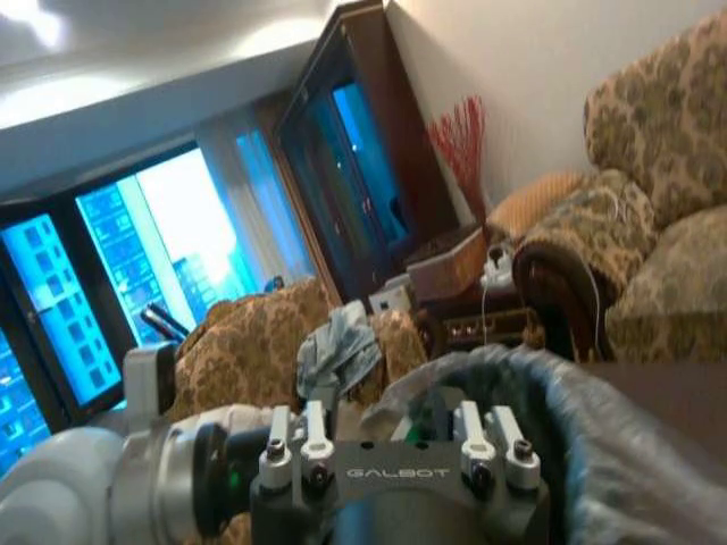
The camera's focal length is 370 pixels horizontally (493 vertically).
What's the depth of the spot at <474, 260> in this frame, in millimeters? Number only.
2021
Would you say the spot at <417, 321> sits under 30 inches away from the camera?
nope
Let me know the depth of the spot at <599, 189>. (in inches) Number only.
62.6
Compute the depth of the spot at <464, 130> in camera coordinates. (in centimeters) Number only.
248.0
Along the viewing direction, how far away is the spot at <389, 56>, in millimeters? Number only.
2721
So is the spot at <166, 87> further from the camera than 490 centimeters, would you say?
nope
